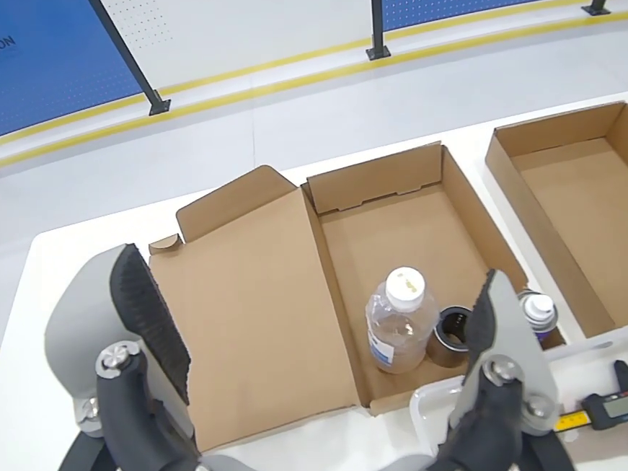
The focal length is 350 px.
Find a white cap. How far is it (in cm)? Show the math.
Location: (406, 286)
Edges: (405, 267), (405, 311)
Size in the image = 311 - 267 = 44 px
Real size ~ 3.5 cm
Distance = focal length * real size / size in the image = 350 * 3.5 / 44 = 27.8 cm
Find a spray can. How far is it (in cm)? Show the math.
Location: (541, 312)
Edges: (528, 289), (551, 330)
Size in the image = sqrt((551 - 528)**2 + (330 - 289)**2) = 47 px
Real size ~ 4.4 cm
Distance = focal length * real size / size in the image = 350 * 4.4 / 47 = 32.8 cm
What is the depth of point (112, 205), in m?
1.819
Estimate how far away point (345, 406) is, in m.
0.340
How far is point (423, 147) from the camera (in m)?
0.497
